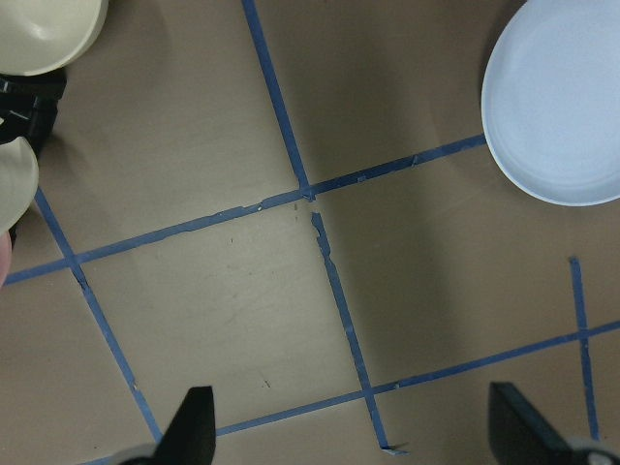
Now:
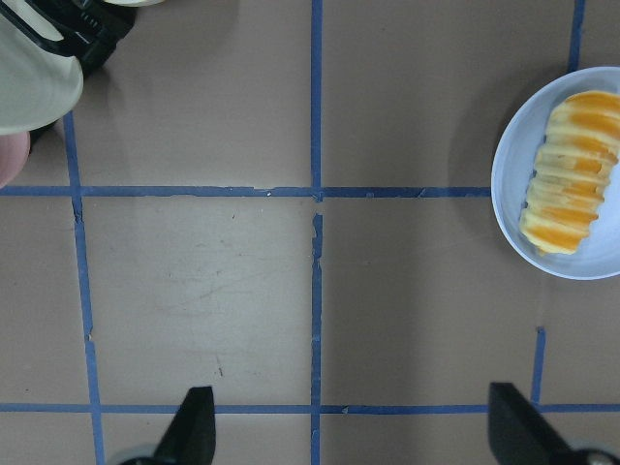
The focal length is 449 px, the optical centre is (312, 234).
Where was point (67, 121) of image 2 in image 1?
[38, 198]
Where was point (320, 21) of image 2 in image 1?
[255, 14]
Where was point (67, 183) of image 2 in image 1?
[61, 256]
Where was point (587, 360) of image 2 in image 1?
out of view
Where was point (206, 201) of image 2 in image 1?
[201, 233]
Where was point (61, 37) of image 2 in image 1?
[2, 121]
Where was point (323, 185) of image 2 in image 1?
[311, 183]
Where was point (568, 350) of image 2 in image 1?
[604, 271]
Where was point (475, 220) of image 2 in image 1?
[477, 171]
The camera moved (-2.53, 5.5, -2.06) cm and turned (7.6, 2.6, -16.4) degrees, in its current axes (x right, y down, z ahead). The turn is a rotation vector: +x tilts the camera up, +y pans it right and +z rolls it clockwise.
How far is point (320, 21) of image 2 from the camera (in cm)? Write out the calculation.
Match in image 1: (255, 14)
Lens distortion: small
With the camera's turn undone = (255, 14) rotated by (-7.6, -2.6, 16.4) degrees = (291, 73)
Shift in y = 73 - 21 = 52 px
Pixels from centre = 73 - 234 = -161 px
Depth = (focal length * move down - pixels from centre * move ahead) / shift = (449 * 5.5 - (-161) * (-2.06)) / 52 = (2469.5 - 331.66) / 52 = 2137.84 / 52 = 41.1 cm
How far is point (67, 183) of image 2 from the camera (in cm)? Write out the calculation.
Match in image 1: (61, 256)
Lens distortion: small
With the camera's turn undone = (61, 256) rotated by (-7.6, -2.6, 16.4) degrees = (28, 239)
Shift in y = 239 - 183 = 56 px
Pixels from centre = 239 - 234 = 5 px
Depth = (focal length * move down - pixels from centre * move ahead) / shift = (449 * 5.5 - 5 * (-2.06)) / 56 = (2469.5 - (-10.3)) / 56 = 2479.8 / 56 = 44.3 cm
